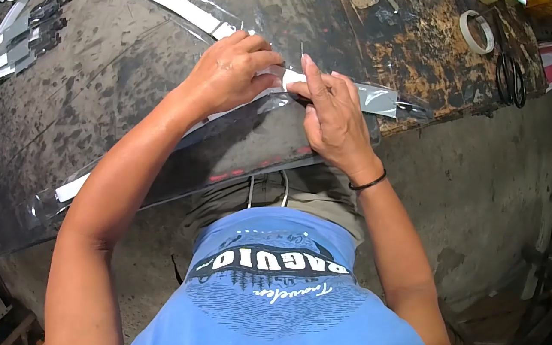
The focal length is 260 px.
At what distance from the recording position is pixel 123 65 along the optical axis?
1.139 feet

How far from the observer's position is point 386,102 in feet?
1.194

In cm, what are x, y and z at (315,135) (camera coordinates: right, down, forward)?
(5.2, -4.8, 33.9)

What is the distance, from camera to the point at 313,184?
1.733ft

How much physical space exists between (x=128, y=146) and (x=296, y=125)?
8.86 inches

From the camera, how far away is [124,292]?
48.82 inches

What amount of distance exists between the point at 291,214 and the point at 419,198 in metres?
1.059

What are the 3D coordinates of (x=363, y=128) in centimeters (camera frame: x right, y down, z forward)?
(12.1, -6.1, 34.7)

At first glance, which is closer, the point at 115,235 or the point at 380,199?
the point at 115,235

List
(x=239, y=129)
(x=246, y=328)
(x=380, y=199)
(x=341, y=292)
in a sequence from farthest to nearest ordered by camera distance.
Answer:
(x=239, y=129)
(x=380, y=199)
(x=341, y=292)
(x=246, y=328)

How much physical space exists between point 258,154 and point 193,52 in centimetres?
18.4

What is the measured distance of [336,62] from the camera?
14.28 inches

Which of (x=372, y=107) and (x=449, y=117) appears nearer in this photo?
(x=372, y=107)

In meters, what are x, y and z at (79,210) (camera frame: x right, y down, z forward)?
(-0.213, 0.039, 0.228)

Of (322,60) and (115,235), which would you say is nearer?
(115,235)

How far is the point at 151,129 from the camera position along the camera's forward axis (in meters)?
0.272

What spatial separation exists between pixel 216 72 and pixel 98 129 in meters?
0.243

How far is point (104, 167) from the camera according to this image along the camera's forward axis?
0.816 feet

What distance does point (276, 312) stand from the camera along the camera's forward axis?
0.723 ft

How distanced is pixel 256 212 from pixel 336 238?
16.0 centimetres

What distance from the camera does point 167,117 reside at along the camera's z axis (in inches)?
10.95

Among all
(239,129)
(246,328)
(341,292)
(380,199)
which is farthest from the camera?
(239,129)

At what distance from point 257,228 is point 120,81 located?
322mm
